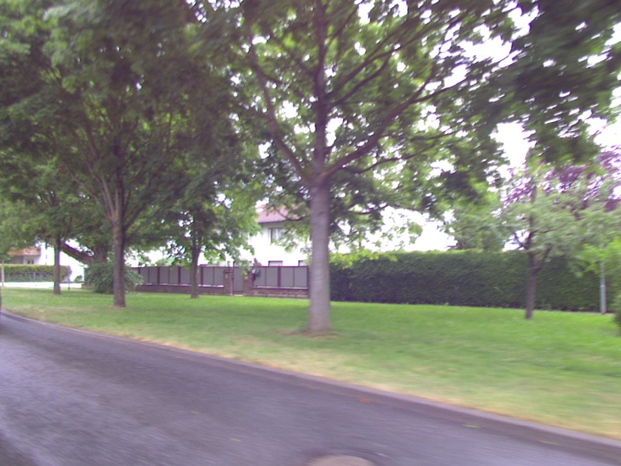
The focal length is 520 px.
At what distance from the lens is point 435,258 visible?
80.3 feet

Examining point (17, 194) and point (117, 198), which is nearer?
point (117, 198)

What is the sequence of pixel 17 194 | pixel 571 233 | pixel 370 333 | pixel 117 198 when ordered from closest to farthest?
pixel 370 333 → pixel 571 233 → pixel 117 198 → pixel 17 194

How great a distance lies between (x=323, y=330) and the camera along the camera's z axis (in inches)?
401

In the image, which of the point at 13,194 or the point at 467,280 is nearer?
the point at 467,280

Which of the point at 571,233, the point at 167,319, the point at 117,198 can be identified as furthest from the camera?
the point at 117,198

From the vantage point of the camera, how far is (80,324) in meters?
12.0

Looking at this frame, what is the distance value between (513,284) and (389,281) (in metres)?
6.18

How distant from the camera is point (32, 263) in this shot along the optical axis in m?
61.6

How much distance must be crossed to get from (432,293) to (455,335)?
1408cm

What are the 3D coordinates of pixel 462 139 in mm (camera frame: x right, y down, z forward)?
(3899, -2323, 13101)

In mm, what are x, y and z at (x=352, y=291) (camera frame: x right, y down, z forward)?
(2258, 2958, 27070)

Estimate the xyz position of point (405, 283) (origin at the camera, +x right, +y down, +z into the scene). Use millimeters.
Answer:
(4659, 2388, 25226)

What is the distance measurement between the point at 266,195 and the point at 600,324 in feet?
38.4

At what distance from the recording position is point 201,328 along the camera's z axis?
1134cm

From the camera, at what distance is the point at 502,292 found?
2213 centimetres

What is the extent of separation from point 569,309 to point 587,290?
3.50 ft

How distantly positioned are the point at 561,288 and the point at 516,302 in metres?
1.99

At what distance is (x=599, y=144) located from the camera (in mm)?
9324

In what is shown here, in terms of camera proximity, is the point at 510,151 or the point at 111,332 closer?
the point at 111,332

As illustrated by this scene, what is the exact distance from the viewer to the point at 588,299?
19.9 meters

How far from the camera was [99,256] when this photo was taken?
120 feet

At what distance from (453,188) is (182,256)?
2069cm
